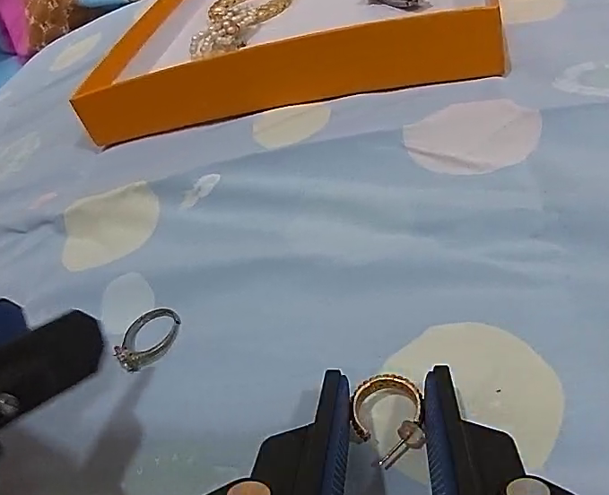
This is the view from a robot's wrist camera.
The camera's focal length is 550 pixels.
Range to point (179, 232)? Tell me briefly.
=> About 20.9 cm from the camera.
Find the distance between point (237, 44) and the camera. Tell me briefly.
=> Close to 31.1 cm.
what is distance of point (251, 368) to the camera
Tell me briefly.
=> Around 15.6 cm.
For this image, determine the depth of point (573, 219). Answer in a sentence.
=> The depth is 15.0 cm.
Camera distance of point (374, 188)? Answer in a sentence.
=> The depth is 18.7 cm.
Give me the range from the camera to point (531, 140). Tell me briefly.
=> Looks like 17.9 cm.
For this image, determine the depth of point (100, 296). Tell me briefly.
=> About 20.2 cm from the camera.
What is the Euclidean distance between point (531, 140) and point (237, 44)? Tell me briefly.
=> approx 19.6 cm
